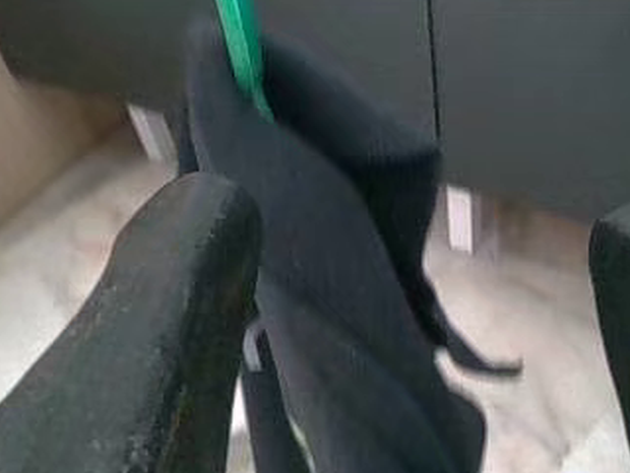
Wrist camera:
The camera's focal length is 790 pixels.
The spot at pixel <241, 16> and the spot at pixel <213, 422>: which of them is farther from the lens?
spot at pixel <241, 16>

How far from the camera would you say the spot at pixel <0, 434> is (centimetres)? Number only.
6.3

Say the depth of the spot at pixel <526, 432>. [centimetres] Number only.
91.0

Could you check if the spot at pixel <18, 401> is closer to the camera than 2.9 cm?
No.

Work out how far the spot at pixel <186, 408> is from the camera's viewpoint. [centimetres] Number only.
6.4

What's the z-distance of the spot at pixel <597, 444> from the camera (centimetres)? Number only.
88.5

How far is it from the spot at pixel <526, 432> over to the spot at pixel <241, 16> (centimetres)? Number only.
85.4

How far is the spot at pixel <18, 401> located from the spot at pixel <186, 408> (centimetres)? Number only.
1.4

